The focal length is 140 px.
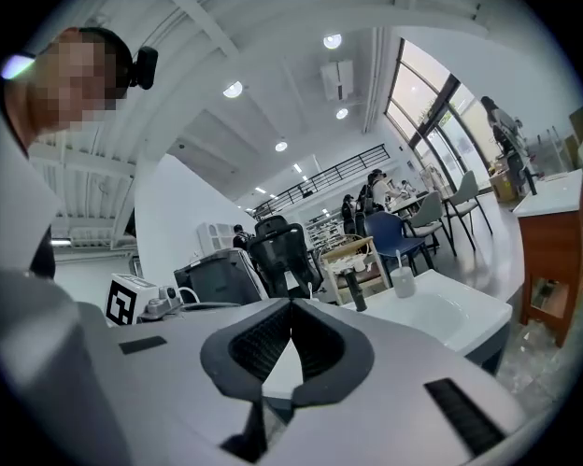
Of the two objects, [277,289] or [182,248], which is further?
[182,248]

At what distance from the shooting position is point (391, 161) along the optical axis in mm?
4839

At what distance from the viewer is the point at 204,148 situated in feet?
14.67

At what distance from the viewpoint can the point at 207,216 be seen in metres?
2.90

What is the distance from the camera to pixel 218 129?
4.10m

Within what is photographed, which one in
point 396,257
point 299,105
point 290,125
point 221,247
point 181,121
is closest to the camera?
point 396,257

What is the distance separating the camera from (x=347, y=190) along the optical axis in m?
5.72

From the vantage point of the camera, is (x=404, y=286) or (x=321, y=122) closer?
(x=404, y=286)

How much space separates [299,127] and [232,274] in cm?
643.9

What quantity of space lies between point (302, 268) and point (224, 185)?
6.59 metres

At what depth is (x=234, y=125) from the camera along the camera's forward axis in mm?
4271

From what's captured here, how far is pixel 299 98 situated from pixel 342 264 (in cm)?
589.2

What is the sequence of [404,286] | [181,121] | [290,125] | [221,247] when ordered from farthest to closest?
[290,125] > [181,121] > [221,247] > [404,286]

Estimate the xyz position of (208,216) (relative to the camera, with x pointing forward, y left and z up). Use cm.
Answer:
(292.4, 187.2, 37.4)

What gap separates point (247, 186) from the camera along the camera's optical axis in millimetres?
6811

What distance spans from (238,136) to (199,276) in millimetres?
5640

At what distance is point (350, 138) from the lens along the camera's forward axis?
17.987 ft

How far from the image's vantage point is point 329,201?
609.6 cm

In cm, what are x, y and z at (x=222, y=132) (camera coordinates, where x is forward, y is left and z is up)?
(429.0, 257.8, 376.0)

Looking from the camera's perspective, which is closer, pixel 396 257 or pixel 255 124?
pixel 396 257

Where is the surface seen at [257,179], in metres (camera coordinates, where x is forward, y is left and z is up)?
(7.054, 1.801, 2.805)

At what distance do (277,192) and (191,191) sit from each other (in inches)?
195.68

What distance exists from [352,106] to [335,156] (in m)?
2.33
